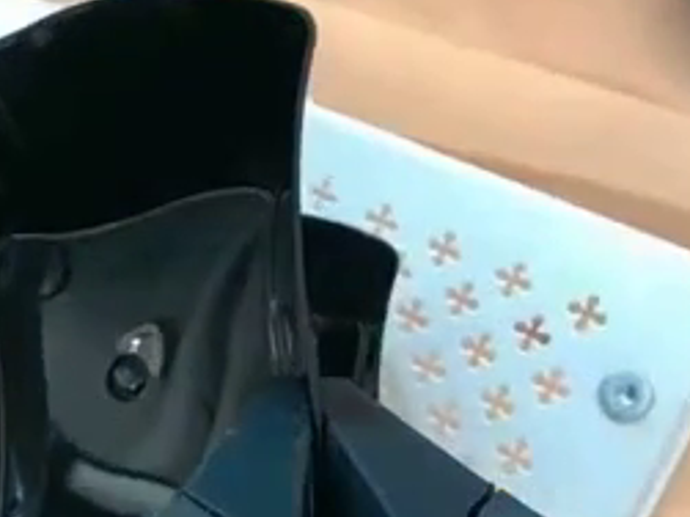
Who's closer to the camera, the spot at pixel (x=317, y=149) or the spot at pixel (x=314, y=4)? the spot at pixel (x=317, y=149)
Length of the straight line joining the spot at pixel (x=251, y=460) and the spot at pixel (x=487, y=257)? roughly 11.8 centimetres
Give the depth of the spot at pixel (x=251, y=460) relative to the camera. roughly 8.0 centimetres
